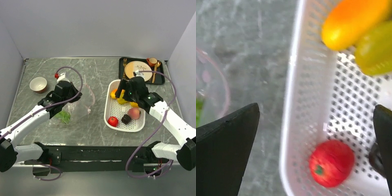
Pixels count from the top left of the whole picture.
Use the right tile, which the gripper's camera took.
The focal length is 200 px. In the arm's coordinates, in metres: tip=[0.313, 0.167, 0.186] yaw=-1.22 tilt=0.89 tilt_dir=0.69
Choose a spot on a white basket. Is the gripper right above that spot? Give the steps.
White basket: pixel (295, 116)
Where the gripper would land: (362, 91)
Error right in the picture ≈ -0.078 m
Error up in the picture ≈ -0.032 m
Picture right, in the arm's axes = (cos(yaw), sin(yaw)) = (cos(-1.22), sin(-1.22)) = (0.344, -0.939)
Picture up, in the arm's axes = (-sin(yaw), cos(yaw)) = (0.939, 0.344)
Move = error right × picture right + error up × picture up = -0.078 × (0.344, -0.939) + (-0.032) × (0.939, 0.344) = (-0.057, 0.062) m
Goal = tip + move = (0.313, 0.167) + (-0.057, 0.062) = (0.256, 0.229) m
Distance to move = √((-0.057)² + 0.062²) = 0.084 m
Lined up (within 0.02 m)? 0.084 ≥ 0.02, so no
